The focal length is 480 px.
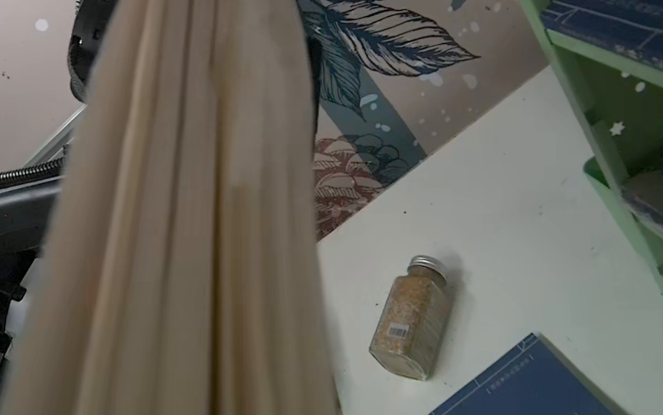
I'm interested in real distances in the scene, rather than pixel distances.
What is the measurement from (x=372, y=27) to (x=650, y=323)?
46.6 cm

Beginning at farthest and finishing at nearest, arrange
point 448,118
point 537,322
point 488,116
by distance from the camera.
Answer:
1. point 448,118
2. point 488,116
3. point 537,322

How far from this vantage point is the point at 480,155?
677 millimetres

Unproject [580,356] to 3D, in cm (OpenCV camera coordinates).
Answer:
(20.5, 11.6, 45.0)

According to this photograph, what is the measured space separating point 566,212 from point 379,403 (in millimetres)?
270

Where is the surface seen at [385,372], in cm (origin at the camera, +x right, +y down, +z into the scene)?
(5.4, 16.6, 55.4)

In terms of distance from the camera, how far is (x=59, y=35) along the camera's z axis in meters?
0.609

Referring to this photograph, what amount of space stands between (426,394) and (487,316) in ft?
0.314

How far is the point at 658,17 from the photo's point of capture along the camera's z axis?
218 millimetres

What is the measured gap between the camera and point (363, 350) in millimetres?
586

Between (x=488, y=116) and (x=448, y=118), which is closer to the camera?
(x=488, y=116)

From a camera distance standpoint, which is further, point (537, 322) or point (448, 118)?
point (448, 118)

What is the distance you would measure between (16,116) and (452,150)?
2.080 feet

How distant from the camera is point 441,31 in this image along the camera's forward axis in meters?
0.726

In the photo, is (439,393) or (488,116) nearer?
(439,393)

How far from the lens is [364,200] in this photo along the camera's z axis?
2.760 ft

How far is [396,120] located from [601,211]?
33.4 cm

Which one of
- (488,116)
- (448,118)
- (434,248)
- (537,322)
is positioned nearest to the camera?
(537,322)

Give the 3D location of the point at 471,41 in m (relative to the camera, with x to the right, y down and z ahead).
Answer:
(0.201, -0.233, 0.742)

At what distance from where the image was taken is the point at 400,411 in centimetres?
51.3

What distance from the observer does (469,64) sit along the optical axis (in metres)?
0.761

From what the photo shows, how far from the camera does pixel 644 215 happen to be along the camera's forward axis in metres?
0.327

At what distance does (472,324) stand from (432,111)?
1.189ft
